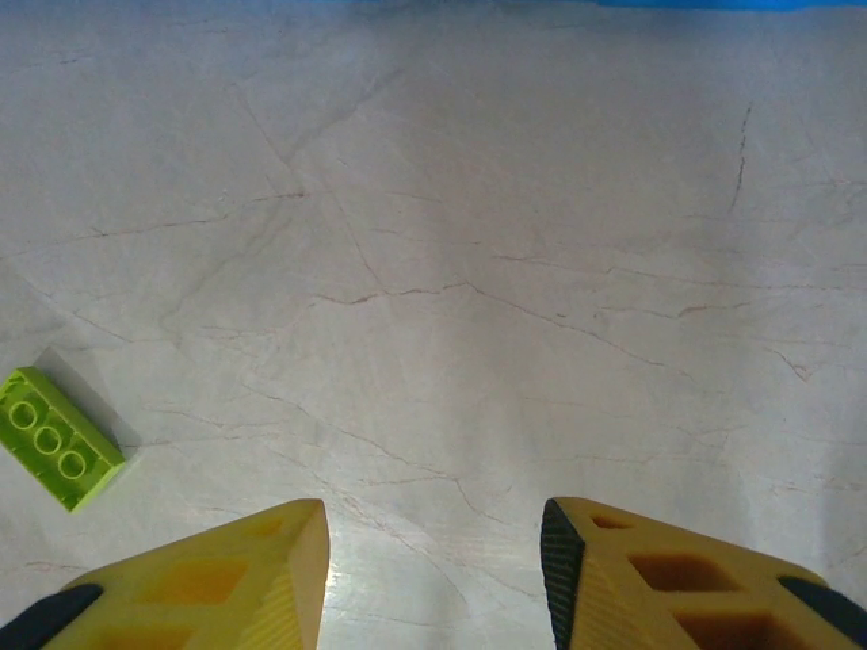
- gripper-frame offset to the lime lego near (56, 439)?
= 174 millimeters left, then 82 millimeters down, then 128 millimeters forward
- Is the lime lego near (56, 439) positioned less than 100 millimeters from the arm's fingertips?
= No
